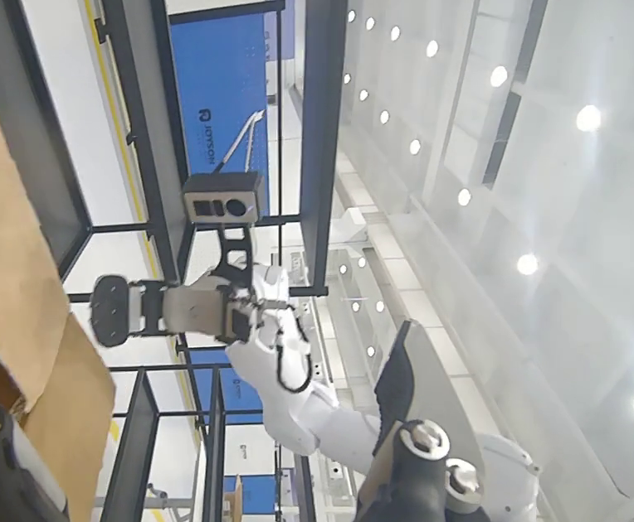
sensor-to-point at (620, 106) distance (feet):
13.5
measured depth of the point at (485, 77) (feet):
17.1
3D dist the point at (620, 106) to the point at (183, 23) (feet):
12.4
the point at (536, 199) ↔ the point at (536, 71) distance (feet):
4.2
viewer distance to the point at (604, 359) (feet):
14.9
